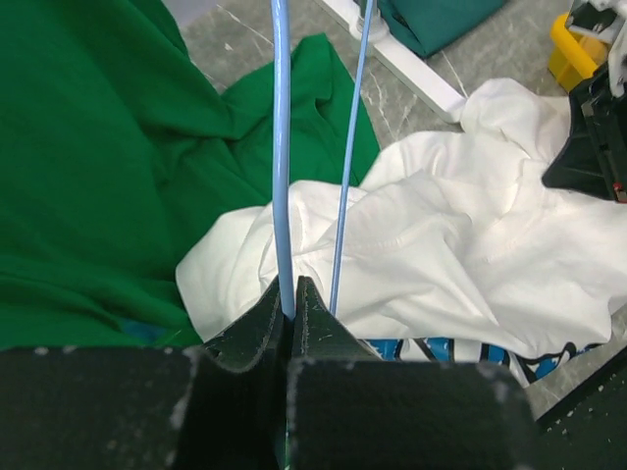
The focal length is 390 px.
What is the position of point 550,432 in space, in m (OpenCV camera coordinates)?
(0.223, 0.185, 0.356)

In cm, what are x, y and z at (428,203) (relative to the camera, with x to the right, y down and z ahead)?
(10.5, -2.9, 35.3)

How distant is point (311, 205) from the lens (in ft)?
1.180

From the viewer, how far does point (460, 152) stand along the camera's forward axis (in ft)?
1.455

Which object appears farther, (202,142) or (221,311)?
(202,142)

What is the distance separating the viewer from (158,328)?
0.329 m

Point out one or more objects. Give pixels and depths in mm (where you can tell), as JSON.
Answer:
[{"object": "t-shirt", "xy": [461, 246], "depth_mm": 346}, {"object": "hanger", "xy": [282, 177]}]

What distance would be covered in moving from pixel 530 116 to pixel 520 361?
0.268 m

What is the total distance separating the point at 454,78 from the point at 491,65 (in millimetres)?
50

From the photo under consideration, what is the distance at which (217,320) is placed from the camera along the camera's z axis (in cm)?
36.3

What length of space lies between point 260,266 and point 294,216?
5.5 centimetres

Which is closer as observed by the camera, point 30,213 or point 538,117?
point 30,213

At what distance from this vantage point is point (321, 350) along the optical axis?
0.255 ft

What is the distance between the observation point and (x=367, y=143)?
483 millimetres

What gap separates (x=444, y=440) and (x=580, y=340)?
369mm

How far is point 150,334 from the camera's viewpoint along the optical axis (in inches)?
12.71

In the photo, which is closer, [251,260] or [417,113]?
[251,260]

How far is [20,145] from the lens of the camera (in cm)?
23.0
